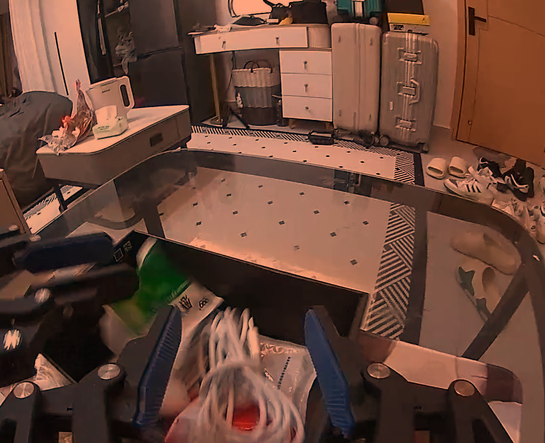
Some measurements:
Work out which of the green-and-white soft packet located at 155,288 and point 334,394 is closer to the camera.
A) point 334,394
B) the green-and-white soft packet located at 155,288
A
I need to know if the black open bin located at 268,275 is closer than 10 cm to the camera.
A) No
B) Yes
A
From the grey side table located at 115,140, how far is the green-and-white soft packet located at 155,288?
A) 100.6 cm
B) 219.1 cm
A
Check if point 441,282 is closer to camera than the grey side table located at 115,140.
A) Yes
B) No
A
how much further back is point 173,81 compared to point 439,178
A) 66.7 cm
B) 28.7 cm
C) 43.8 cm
A
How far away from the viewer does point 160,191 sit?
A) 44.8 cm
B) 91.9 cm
A
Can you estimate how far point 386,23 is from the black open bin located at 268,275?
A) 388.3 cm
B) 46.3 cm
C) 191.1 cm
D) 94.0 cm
C
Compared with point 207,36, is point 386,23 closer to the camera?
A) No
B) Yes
B
